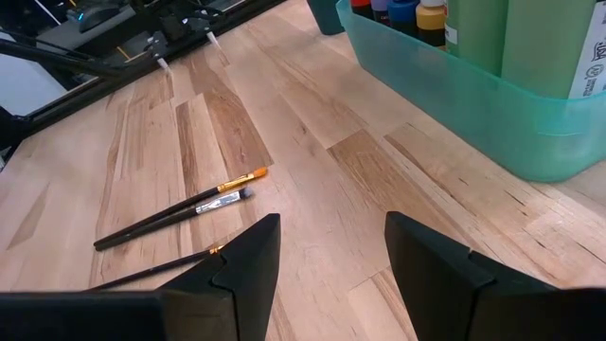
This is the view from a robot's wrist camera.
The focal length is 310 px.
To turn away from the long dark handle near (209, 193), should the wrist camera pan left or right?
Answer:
right
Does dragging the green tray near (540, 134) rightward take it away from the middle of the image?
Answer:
yes
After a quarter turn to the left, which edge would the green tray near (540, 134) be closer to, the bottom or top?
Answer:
top
